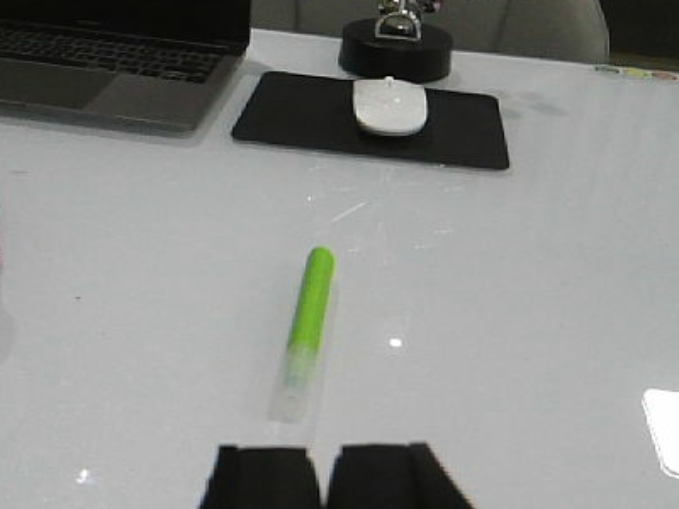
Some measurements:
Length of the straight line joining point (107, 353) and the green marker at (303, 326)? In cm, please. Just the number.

9.4

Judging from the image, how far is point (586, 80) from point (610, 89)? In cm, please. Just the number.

2.6

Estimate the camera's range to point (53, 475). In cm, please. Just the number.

32.2

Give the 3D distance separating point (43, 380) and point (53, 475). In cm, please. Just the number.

6.0

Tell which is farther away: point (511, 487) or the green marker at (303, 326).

green marker at (303, 326)

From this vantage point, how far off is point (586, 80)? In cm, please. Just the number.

82.1

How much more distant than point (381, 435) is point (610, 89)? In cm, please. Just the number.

44.5

